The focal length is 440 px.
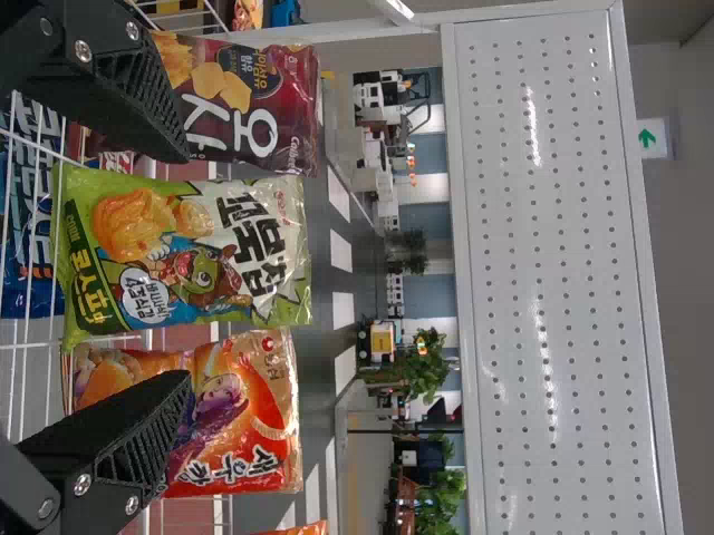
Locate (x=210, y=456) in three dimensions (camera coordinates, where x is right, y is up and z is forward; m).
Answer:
(-0.134, -0.171, 0.387)

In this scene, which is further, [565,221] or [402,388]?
[402,388]

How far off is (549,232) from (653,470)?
246 mm

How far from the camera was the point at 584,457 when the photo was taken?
418mm

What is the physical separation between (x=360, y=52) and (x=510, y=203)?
2.152 metres

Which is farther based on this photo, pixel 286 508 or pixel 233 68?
pixel 286 508

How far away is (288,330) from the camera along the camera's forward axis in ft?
1.488

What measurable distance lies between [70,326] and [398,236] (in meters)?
8.750

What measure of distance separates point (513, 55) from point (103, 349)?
0.512 metres

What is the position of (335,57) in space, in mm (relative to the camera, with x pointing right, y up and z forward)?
(-145, 1128, 2371)

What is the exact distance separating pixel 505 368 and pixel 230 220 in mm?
307

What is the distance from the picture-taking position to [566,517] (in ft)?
1.356

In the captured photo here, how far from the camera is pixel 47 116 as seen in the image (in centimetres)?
41.6

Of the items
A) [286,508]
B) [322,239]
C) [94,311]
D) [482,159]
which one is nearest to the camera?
[94,311]

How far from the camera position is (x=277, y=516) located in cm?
365.4

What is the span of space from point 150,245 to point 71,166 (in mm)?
101

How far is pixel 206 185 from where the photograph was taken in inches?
16.96

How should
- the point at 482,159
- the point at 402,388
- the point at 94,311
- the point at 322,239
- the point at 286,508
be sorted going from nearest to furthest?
1. the point at 94,311
2. the point at 482,159
3. the point at 286,508
4. the point at 322,239
5. the point at 402,388

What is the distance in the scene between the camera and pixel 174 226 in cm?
39.5

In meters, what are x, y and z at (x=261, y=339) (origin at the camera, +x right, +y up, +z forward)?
(-0.100, -0.075, 0.439)

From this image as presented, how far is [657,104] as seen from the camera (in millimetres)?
2225

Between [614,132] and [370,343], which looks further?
[370,343]

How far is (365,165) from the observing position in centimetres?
742.4
